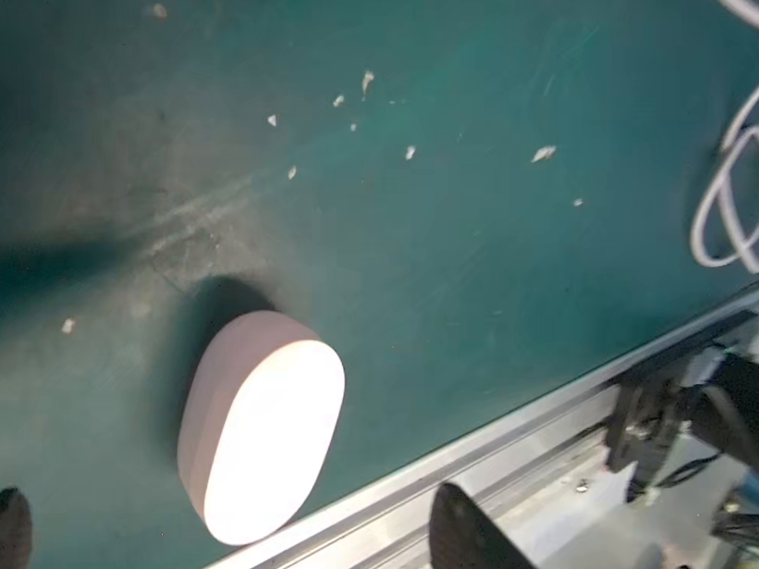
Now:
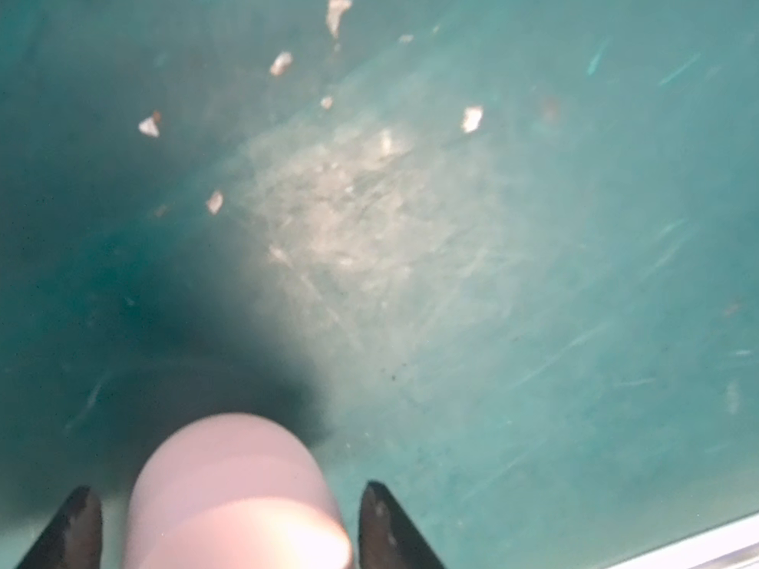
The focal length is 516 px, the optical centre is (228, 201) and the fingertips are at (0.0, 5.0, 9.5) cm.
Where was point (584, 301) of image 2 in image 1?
[437, 269]
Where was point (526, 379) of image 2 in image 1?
[407, 314]
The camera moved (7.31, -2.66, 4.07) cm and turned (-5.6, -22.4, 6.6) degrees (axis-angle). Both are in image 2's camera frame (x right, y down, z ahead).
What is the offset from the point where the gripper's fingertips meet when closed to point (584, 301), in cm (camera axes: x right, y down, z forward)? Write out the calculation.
Same point in image 1: (437, 269)
Lens distortion: small
Without the rotation = (437, 269) rotated by (5.6, 22.4, -6.6) degrees = (737, 185)
Shift in x = 737 − 584 = 153 px
Pixels from centre = 737 − 228 = 509 px
Depth = (focal length × move right − pixels from centre × move ahead) ÷ shift = (516 × 7.31 − 509 × 4.07) ÷ 153 = (3771.96 − 2071.63) ÷ 153 = 1700.33 ÷ 153 = 11.1 cm
Right of the camera ≈ 7.7 cm
Down from the camera ≈ 2.0 cm
From the fingertips = (right, down, depth) − fingertips = (7.7, 2.0, 11.1) − (0.0, 5.0, 9.5) = (7.7, -3.0, 1.6) cm
Between the fingers? no
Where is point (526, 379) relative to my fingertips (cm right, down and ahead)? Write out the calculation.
Same point in image 1: (407, 314)
Lens distortion: small
Without the rotation = (407, 314) rotated by (5.6, 22.4, -6.6) degrees = (692, 244)
Shift in x = 692 − 526 = 166 px
Pixels from centre = 692 − 228 = 464 px
Depth = (focal length × move right − pixels from centre × move ahead) ÷ shift = (516 × 7.31 − 464 × 4.07) ÷ 166 = (3771.96 − 1888.48) ÷ 166 = 1883.48 ÷ 166 = 11.3 cm
Right of the camera ≈ 6.5 cm
Down from the camera ≈ 3.6 cm
From the fingertips = (right, down, depth) − fingertips = (6.5, 3.6, 11.3) − (0.0, 5.0, 9.5) = (6.5, -1.4, 1.8) cm
Between the fingers? no
